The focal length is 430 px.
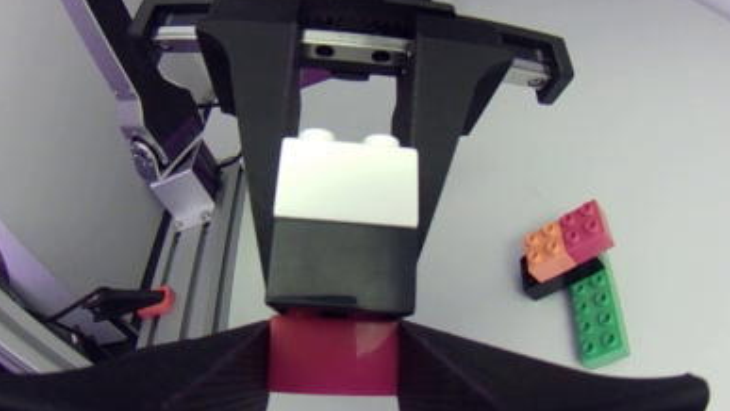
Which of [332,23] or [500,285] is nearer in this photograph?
[332,23]

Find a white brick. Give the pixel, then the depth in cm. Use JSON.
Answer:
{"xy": [351, 183], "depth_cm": 9.5}

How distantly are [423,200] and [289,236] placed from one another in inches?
1.60

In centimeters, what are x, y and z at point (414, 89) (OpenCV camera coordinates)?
(1.4, -3.3, 11.8)

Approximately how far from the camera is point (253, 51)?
11.4 cm

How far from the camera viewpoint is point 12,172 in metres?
1.05

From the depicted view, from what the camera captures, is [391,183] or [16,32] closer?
[391,183]

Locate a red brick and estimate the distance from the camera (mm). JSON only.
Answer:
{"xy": [332, 355], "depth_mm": 99}

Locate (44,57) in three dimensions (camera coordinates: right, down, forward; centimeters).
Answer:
(-122.9, -59.0, 125.1)

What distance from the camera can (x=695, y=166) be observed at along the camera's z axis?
34.0cm

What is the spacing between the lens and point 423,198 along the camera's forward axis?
0.375ft

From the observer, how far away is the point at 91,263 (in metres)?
1.35

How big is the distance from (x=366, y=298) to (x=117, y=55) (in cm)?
39.1

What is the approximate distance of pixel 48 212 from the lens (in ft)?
3.90

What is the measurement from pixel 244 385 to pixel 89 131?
1819mm

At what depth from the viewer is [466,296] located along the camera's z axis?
334 millimetres

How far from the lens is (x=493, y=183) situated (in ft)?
1.36

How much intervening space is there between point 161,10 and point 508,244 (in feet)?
1.04

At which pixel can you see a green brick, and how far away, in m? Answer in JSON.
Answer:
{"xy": [597, 315], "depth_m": 0.259}

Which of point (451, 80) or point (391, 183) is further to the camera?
point (451, 80)
